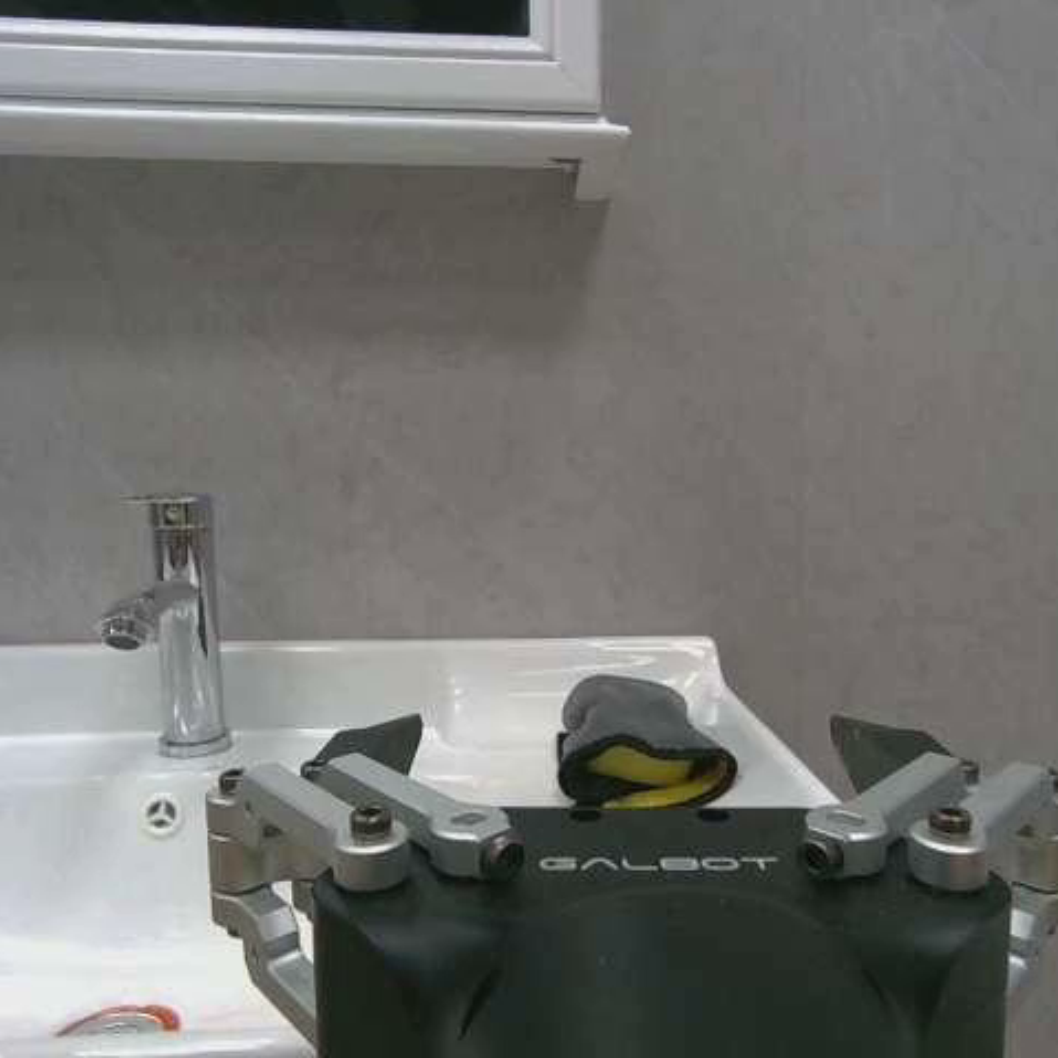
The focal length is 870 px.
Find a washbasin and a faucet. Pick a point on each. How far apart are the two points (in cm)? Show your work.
Washbasin: pixel (49, 880), depth ≈ 55.9 cm
Faucet: pixel (177, 628), depth ≈ 60.7 cm
Offset in the image plane ≈ 17.2 cm
Depth offset = 60.7 − 55.9 = 4.8 cm
Straight-line distance = √(offset in the image plane² + depth offset²) = √(17.2² + 4.8²) = 17.9 cm
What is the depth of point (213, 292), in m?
0.68
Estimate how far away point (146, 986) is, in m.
0.53
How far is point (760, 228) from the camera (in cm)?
70.4
